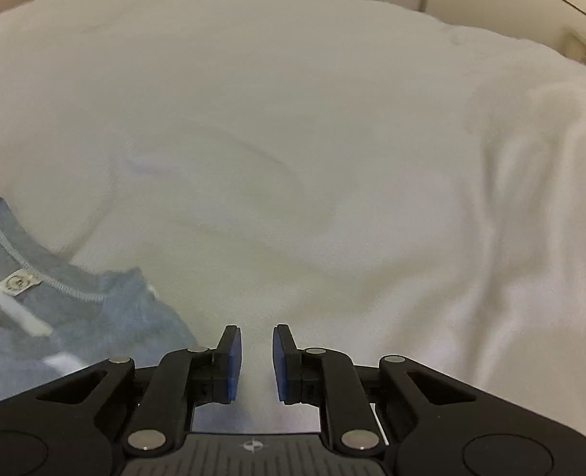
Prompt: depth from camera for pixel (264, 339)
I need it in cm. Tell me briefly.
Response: Pixel (264, 339) is at a depth of 19.4 cm.

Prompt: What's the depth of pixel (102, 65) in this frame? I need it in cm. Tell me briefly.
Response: The distance from the camera to pixel (102, 65) is 34.7 cm.

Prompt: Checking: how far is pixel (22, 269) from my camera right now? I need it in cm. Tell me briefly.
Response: The camera is separated from pixel (22, 269) by 19.8 cm.

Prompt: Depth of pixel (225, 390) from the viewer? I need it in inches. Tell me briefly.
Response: The distance from the camera to pixel (225, 390) is 3.7 in.

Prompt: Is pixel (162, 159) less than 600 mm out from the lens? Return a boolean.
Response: True

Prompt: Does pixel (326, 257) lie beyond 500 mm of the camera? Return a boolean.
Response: False

